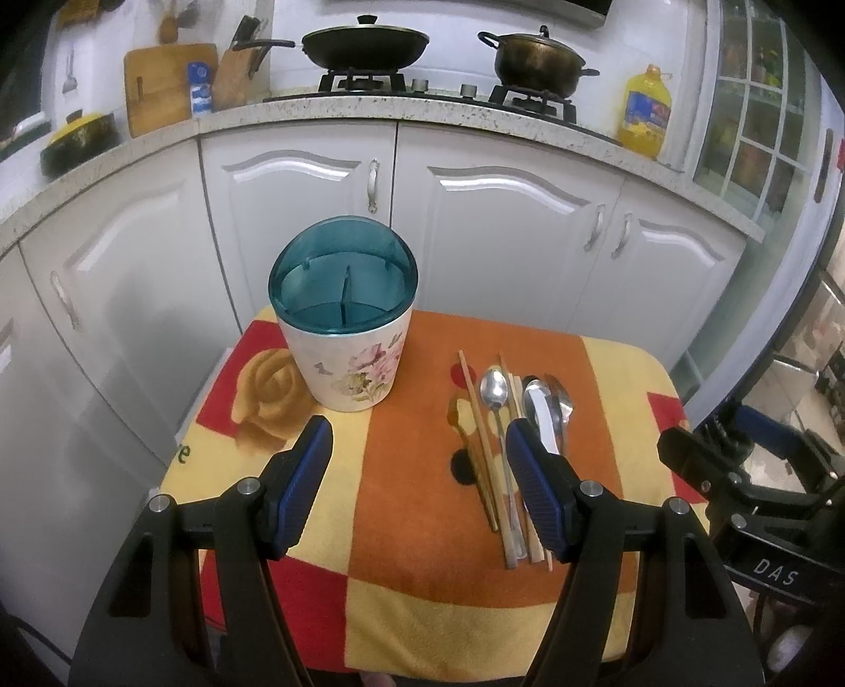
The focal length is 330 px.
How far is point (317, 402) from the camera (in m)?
0.309
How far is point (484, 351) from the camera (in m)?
0.382
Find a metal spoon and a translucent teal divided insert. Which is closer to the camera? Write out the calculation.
Metal spoon: at (494, 384), depth: about 32.5 cm
Translucent teal divided insert: at (347, 275), depth: about 29.0 cm
Compare the depths: 29.0 < 32.5
Closer to the camera: translucent teal divided insert
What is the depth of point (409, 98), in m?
0.433
